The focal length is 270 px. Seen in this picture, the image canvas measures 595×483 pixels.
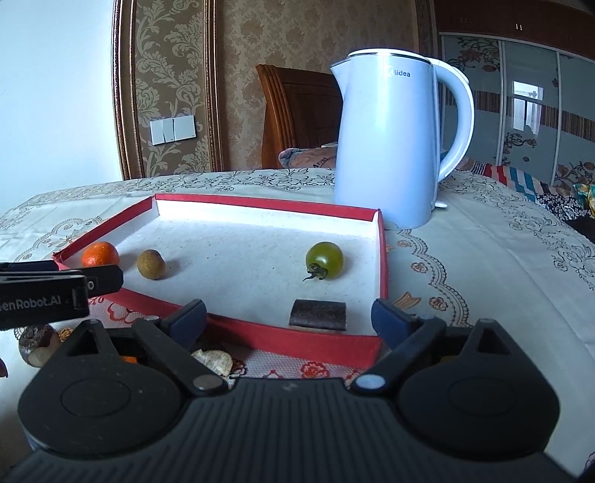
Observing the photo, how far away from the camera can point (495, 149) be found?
2.54 metres

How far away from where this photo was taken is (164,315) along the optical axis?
0.18 m

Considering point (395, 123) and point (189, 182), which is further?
point (189, 182)

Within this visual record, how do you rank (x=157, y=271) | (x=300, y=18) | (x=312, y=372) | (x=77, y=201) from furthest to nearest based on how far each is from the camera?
(x=300, y=18) > (x=77, y=201) > (x=157, y=271) > (x=312, y=372)

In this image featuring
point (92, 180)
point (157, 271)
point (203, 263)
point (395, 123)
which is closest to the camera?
point (157, 271)

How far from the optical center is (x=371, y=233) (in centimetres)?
30.6

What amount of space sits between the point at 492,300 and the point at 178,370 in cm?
26.1

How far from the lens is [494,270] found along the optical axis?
0.24m

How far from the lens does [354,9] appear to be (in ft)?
4.47

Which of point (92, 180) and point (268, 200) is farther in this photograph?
point (92, 180)

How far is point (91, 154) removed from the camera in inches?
30.28

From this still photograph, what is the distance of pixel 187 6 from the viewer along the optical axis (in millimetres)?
734

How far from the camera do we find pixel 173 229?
13.51 inches

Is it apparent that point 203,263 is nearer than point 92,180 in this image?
Yes

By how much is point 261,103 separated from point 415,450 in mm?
1329

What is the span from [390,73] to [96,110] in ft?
3.04

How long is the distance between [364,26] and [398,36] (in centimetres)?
56.7

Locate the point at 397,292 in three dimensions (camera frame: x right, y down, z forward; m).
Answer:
(0.095, 0.051, 0.226)

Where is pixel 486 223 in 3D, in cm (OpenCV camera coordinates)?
(30.5, -1.8, 35.0)

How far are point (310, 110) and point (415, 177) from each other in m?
1.07

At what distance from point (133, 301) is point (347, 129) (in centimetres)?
31.8

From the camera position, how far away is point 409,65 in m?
0.26

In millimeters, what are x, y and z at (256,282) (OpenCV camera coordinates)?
(-28, 43, 242)
